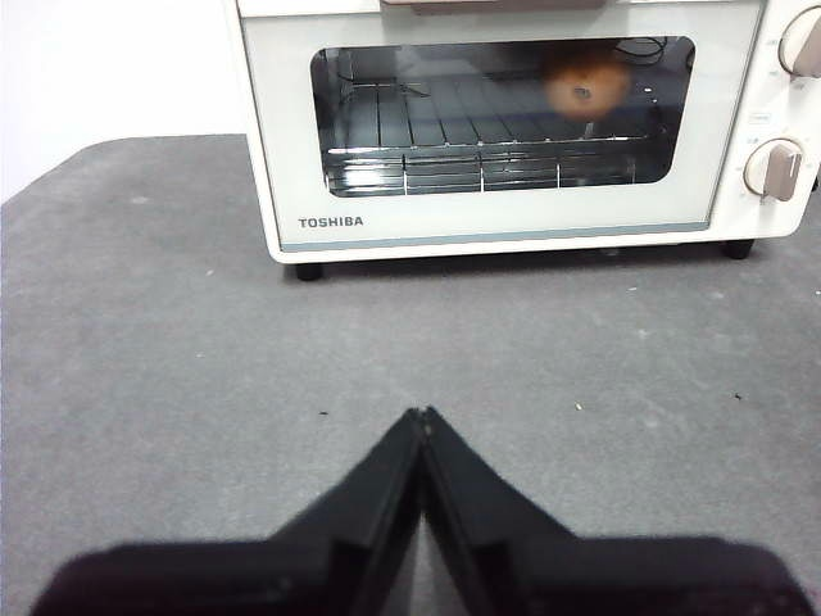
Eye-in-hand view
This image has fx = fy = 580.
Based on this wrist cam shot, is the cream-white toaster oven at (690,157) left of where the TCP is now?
nope
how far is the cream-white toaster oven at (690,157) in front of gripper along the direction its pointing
about 27.1 cm
